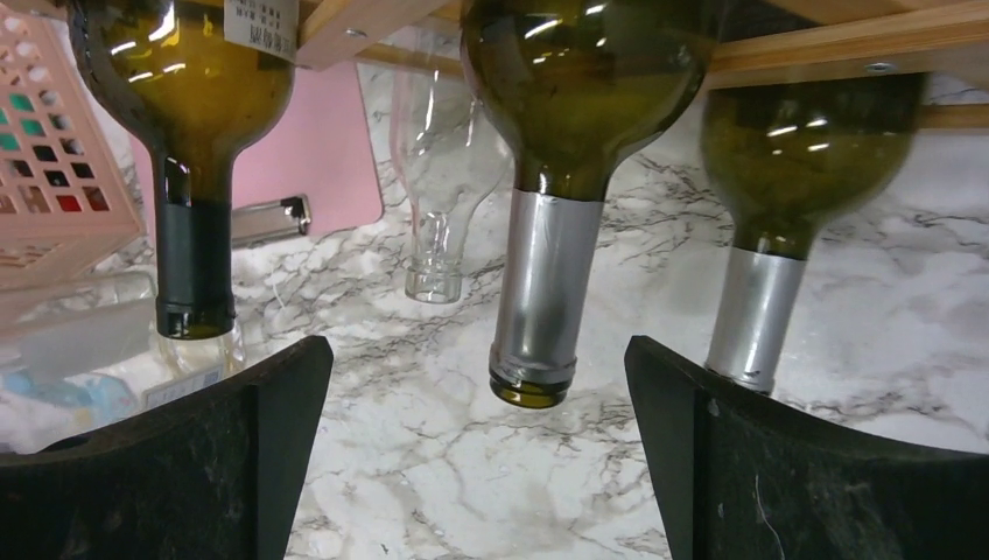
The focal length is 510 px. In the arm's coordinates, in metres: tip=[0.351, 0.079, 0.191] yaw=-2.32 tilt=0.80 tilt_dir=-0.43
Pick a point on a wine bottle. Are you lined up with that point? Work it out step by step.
Wine bottle: at (542, 292)
Where the gripper would land, going straight down: (496, 335)
Gap right in the picture ≈ 0.016 m
Gap up in the picture ≈ 0.015 m
Picture right, in the arm's axes = (cos(yaw), sin(yaw)) = (cos(-2.32), sin(-2.32)) = (-0.681, -0.732)
Picture up, in the arm's axes = (-sin(yaw), cos(yaw)) = (0.732, -0.681)
Move = gap right * picture right + gap up * picture up = 0.016 * (-0.681, -0.732) + 0.015 * (0.732, -0.681) = (0.000, -0.022) m
Goal = tip + move = (0.351, 0.079) + (0.000, -0.022) = (0.351, 0.057) m
Distance to move = sqrt(0.000^2 + (-0.022)^2) = 0.022 m
Lined up (within 0.02 m)? 0.022 >= 0.02, so no
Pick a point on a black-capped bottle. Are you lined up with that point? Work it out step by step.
Black-capped bottle: at (193, 233)
Where the gripper would land, going straight down: (496, 335)
Gap right in the picture ≈ -0.128 m
Gap up in the picture ≈ 0.033 m
Picture right, in the arm's axes = (cos(yaw), sin(yaw)) = (cos(-2.32), sin(-2.32)) = (-0.681, -0.732)
Picture up, in the arm's axes = (-sin(yaw), cos(yaw)) = (0.732, -0.681)
Move = gap right * picture right + gap up * picture up = -0.128 * (-0.681, -0.732) + 0.033 * (0.732, -0.681) = (0.111, 0.071) m
Goal = tip + move = (0.351, 0.079) + (0.111, 0.071) = (0.462, 0.150) m
Distance to move = sqrt(0.111^2 + 0.071^2) = 0.132 m
Lined up (within 0.02 m)? 0.132 >= 0.02, so no
